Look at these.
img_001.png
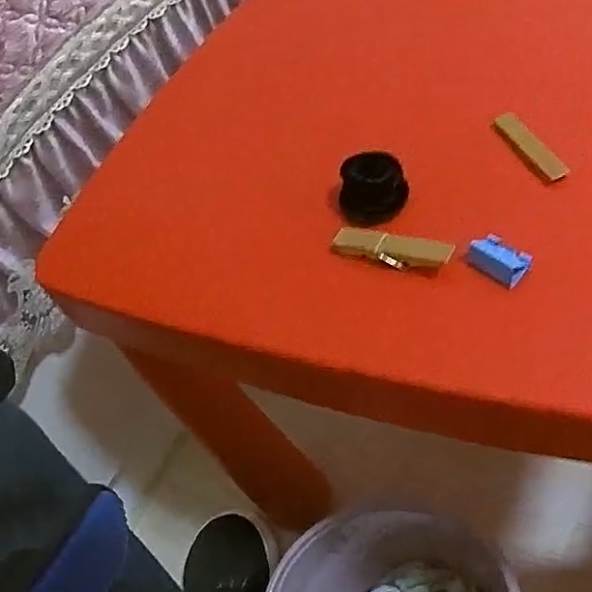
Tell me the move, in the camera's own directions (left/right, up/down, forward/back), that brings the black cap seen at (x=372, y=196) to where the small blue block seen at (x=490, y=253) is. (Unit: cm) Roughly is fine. 5 cm to the right / 3 cm down / 3 cm back
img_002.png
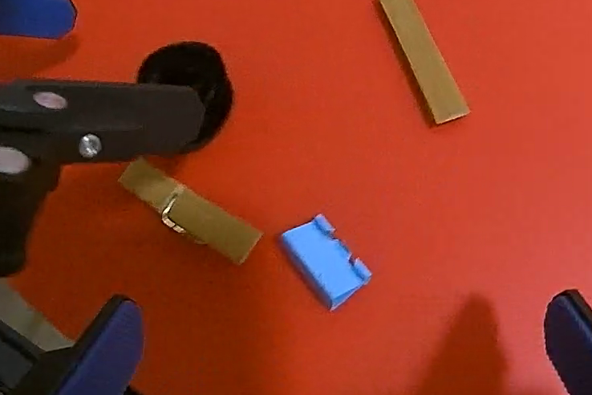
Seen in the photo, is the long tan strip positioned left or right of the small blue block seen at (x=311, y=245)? right
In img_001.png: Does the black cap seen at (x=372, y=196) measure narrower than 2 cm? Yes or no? no
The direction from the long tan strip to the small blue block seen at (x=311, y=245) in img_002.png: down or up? down
